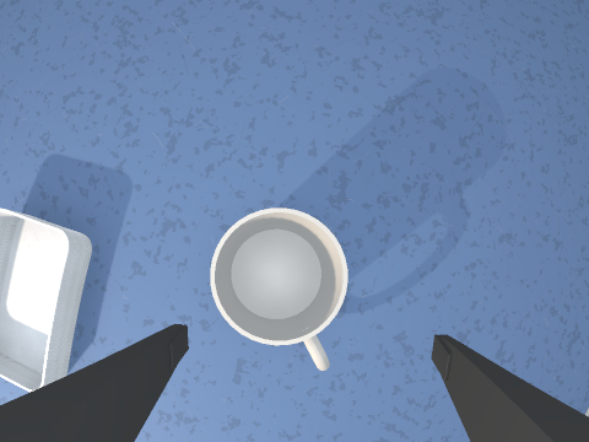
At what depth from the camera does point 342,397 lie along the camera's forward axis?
343 mm

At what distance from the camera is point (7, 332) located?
324 mm

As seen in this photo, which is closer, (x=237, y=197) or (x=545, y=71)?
(x=237, y=197)

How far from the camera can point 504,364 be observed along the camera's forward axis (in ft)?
1.168

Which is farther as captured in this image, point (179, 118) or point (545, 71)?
point (545, 71)

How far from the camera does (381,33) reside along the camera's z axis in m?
0.391

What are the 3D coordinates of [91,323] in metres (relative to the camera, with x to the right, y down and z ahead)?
(-0.196, 0.098, 0.336)

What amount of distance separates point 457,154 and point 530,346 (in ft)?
0.743

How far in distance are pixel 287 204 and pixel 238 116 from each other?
9.9 centimetres

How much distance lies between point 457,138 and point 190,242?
0.944 ft

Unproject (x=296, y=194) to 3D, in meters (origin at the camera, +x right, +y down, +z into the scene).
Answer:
(0.002, -0.024, 0.363)

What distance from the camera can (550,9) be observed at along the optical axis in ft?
1.379

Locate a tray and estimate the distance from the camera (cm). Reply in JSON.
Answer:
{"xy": [27, 298], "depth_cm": 33.0}

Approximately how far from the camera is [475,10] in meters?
0.407

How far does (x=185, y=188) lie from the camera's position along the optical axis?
0.357 m

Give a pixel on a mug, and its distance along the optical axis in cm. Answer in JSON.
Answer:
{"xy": [280, 279], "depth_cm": 34.9}

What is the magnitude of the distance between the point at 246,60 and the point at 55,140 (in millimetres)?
217

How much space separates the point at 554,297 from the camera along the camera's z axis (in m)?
0.368
